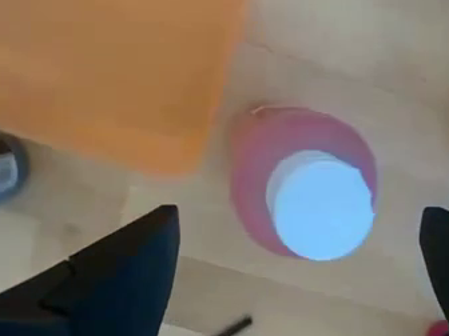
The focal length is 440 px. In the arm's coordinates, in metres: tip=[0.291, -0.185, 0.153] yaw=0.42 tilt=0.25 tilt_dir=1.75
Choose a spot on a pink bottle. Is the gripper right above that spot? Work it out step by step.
Pink bottle: pixel (302, 175)
Where the gripper would land: (302, 219)
Error right in the image ≈ 0.000 m
Error up in the image ≈ 0.012 m
Image right, in the arm's axes = (cos(yaw), sin(yaw)) = (cos(0.42), sin(0.42)) = (0.913, 0.408)
Image up, in the arm's axes = (-sin(yaw), cos(yaw)) = (-0.408, 0.913)
Move = error right × image right + error up × image up = 0.000 × (0.913, 0.408) + 0.012 × (-0.408, 0.913) = (-0.005, 0.011) m
New position = tip + move = (0.291, -0.185) + (-0.005, 0.011) = (0.286, -0.174) m
Distance to move = √((-0.005)² + 0.011²) = 0.012 m
Lined up (within 0.02 m)? 0.012 < 0.02, so yes
